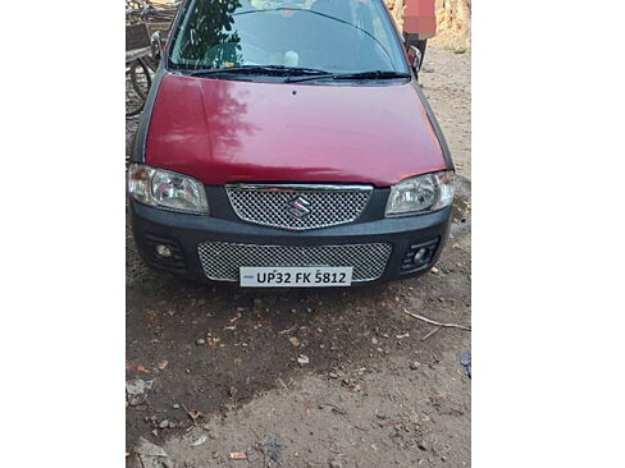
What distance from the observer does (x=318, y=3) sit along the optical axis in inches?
137

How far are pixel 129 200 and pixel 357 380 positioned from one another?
1.39m

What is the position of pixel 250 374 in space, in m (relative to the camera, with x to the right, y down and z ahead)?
(-0.29, 0.66, 2.48)

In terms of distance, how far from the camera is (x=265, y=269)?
99.5 inches

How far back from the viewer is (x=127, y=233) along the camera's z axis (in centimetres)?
355

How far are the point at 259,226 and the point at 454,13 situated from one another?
11067 mm

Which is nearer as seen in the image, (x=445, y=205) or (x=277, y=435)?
(x=277, y=435)

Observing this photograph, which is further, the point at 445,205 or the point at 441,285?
the point at 441,285

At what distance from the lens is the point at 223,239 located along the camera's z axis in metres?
2.44

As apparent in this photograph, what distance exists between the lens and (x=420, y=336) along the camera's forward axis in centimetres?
283

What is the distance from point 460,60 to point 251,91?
8.17 m

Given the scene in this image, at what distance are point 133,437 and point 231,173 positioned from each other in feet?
3.90

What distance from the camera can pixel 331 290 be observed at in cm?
301

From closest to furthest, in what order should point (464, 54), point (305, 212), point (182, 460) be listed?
point (182, 460)
point (305, 212)
point (464, 54)

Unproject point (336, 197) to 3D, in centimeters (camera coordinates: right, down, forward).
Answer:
(11, -17, 244)

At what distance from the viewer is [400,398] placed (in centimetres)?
243

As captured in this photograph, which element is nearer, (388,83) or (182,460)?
(182,460)

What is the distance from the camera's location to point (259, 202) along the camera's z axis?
2.41 meters

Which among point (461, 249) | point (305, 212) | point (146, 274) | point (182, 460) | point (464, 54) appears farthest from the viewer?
point (464, 54)

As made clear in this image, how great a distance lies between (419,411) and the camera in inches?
93.6

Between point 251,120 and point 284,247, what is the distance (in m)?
0.66

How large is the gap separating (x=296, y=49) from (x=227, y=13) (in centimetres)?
52

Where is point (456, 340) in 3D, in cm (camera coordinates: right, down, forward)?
(76, 56, 282)
